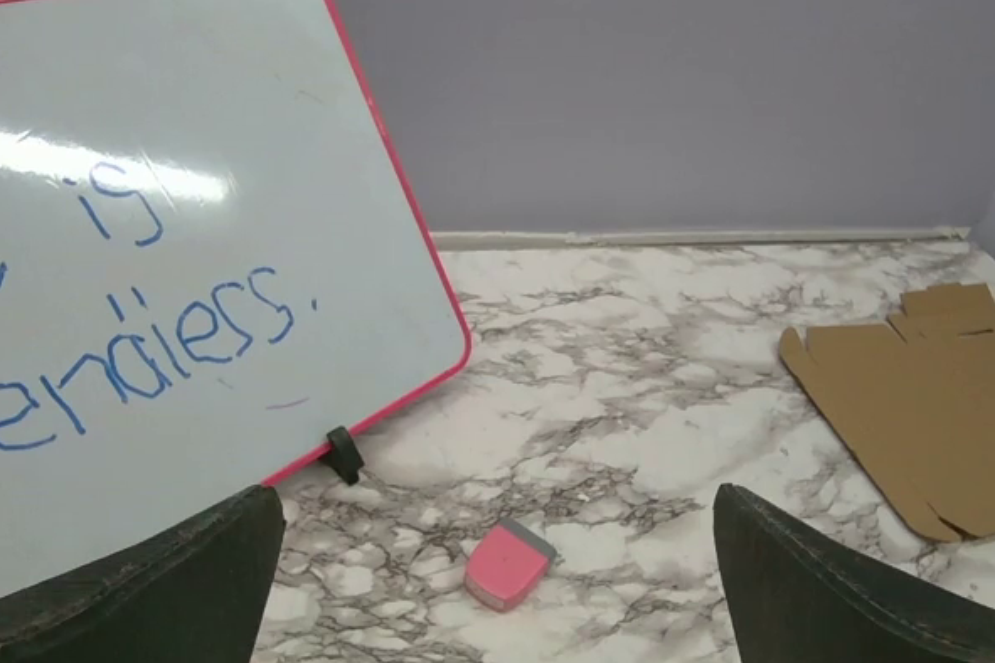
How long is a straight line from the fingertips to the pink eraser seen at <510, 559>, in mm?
319 mm.

